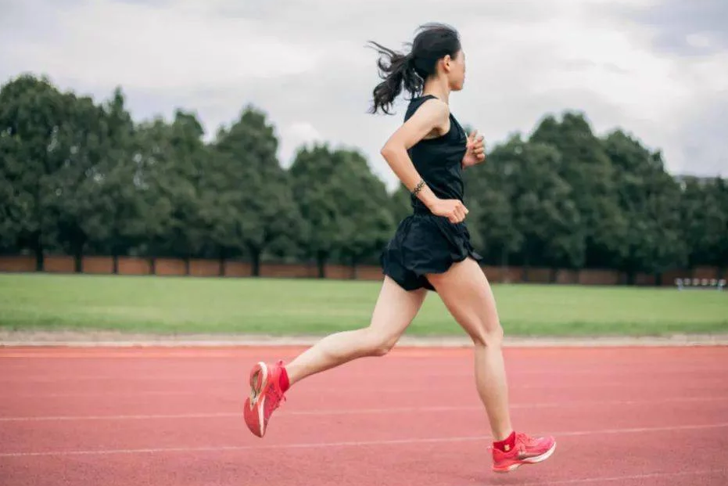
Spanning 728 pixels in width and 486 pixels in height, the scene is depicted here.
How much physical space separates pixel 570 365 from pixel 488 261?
217 ft

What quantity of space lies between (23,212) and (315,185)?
22422mm

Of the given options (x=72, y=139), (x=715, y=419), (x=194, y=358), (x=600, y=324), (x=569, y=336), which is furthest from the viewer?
(x=72, y=139)

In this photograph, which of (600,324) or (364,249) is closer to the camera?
(600,324)

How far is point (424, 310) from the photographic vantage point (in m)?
28.6

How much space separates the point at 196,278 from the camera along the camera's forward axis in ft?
219

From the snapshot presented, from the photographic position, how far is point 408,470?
19.0 feet

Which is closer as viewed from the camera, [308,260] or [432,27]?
[432,27]

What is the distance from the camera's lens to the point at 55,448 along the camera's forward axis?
623 centimetres

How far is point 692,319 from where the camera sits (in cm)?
2531

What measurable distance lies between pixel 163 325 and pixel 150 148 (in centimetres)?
5750

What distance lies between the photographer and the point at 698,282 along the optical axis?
77.4m

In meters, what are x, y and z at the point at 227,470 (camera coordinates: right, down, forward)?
(-0.76, 1.27, 5.68)

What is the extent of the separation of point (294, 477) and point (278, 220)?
6970 cm

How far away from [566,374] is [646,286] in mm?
70546

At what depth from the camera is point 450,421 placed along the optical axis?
7723mm

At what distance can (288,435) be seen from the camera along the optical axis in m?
6.89

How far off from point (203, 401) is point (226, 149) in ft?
227

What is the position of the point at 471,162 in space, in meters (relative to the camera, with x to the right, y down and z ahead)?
(0.59, -0.44, 5.51)

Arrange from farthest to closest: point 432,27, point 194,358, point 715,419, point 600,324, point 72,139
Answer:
point 72,139
point 600,324
point 194,358
point 715,419
point 432,27

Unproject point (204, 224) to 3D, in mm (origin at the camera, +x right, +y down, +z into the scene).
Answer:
(-11582, -1364, 73714)

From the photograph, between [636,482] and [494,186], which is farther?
[494,186]

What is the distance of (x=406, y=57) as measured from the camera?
213 inches
